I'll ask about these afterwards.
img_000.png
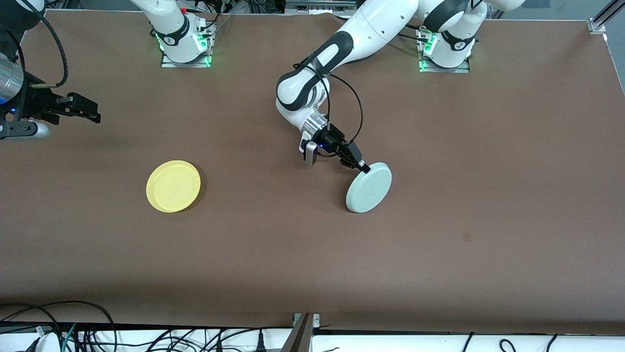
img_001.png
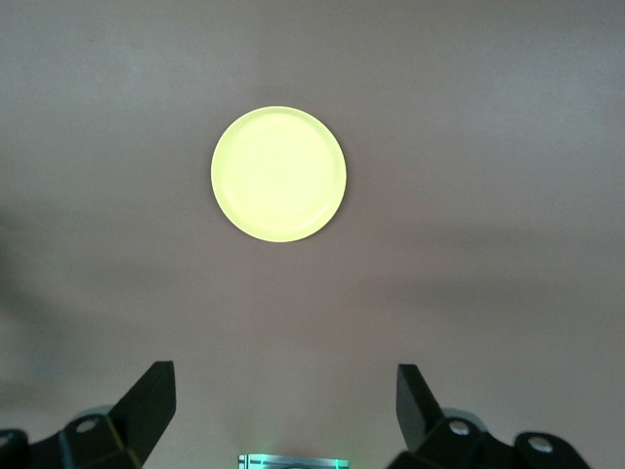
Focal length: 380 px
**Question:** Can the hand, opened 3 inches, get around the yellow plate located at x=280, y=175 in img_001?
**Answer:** no

